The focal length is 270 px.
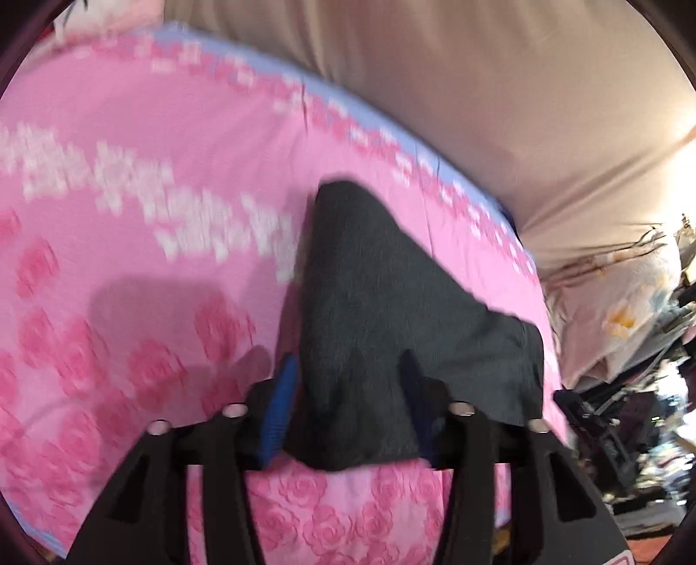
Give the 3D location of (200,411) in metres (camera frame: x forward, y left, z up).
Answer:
(0.120, 0.080, -0.065)

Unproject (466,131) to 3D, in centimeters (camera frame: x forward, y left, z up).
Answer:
(40.3, -22.4, 30.4)

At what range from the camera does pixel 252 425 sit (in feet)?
0.23

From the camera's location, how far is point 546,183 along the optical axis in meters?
0.46

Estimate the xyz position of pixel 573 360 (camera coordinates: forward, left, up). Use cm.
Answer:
(56.4, -66.8, -20.2)

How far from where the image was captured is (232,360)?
0.461ft

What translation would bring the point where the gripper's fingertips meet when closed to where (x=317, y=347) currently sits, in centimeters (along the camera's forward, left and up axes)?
(2.0, 1.7, 0.3)

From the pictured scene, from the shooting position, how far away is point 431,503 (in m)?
0.17

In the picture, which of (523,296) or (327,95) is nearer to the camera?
(327,95)

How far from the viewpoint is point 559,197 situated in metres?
0.48

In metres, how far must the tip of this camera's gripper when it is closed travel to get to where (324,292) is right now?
0.05

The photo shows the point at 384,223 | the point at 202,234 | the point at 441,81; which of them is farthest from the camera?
the point at 441,81

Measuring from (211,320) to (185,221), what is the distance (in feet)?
0.23

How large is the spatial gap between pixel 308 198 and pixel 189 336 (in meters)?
0.16

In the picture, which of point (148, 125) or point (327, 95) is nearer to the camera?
point (148, 125)

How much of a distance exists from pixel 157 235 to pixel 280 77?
350mm

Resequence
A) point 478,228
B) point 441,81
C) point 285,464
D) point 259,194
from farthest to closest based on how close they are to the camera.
point 478,228
point 441,81
point 259,194
point 285,464

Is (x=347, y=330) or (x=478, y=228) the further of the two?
(x=478, y=228)

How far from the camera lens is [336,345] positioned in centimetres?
15.8

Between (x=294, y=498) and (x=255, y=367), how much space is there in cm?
8.5

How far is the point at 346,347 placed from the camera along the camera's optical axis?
0.16 m

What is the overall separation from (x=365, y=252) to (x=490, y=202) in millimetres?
584

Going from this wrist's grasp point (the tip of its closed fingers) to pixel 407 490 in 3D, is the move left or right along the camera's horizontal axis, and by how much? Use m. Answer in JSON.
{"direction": "right", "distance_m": 0.046}

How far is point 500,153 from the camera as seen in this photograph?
42.7cm

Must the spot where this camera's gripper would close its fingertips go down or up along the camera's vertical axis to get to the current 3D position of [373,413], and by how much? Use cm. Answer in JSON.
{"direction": "down", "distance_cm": 4.0}

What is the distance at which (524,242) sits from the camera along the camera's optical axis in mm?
640

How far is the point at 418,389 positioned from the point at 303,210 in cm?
17.8
